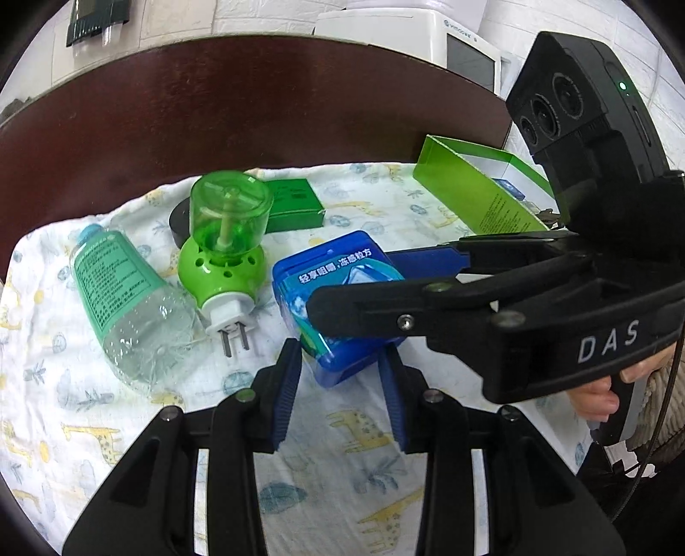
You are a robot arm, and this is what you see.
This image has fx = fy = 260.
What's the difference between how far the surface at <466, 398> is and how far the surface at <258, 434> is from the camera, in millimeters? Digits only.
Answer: 81
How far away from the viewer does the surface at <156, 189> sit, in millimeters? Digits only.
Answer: 186
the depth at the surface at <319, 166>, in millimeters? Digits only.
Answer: 271
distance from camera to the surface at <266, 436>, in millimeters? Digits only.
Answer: 65
